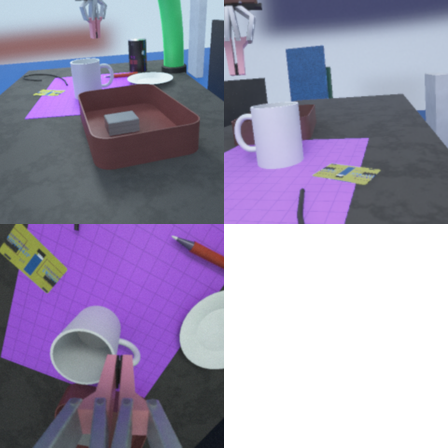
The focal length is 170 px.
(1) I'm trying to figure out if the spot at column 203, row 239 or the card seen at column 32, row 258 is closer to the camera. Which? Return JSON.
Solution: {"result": "spot at column 203, row 239"}
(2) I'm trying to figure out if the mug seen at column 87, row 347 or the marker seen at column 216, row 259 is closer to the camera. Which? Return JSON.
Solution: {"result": "marker"}
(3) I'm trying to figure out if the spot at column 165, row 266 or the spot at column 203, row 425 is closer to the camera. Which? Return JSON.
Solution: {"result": "spot at column 165, row 266"}
